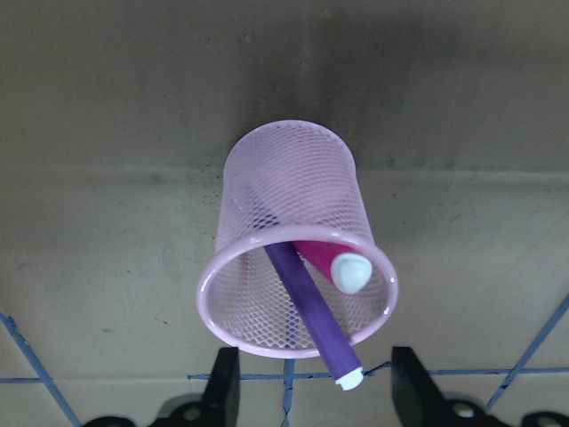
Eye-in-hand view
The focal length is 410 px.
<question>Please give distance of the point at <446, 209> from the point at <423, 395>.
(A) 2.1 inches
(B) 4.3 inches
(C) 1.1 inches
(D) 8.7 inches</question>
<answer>D</answer>
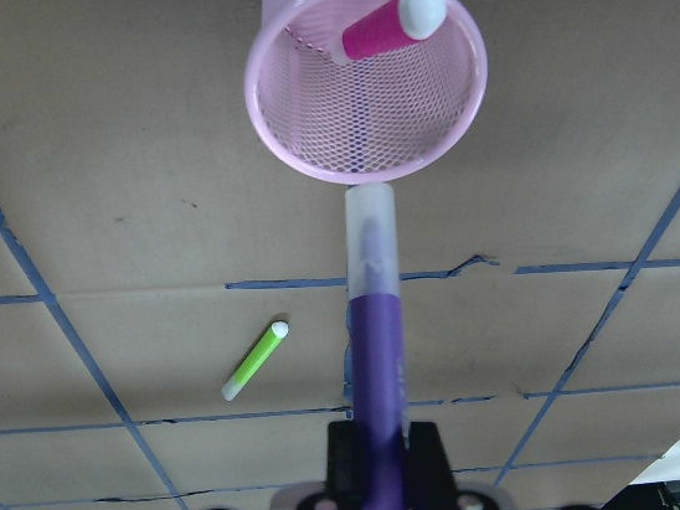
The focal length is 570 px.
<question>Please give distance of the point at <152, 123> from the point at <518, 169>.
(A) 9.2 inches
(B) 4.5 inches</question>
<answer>A</answer>
